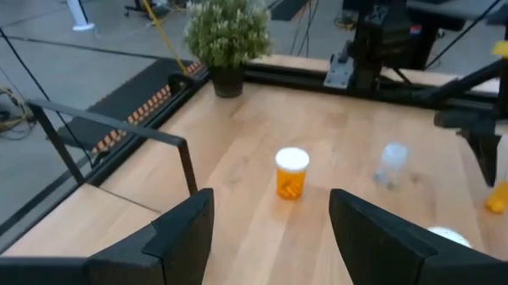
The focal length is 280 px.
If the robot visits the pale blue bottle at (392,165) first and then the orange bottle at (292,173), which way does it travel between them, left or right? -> Left.
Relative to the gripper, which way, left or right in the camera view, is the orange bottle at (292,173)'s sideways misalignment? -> Right.
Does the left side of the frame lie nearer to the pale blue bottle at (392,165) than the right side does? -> No.
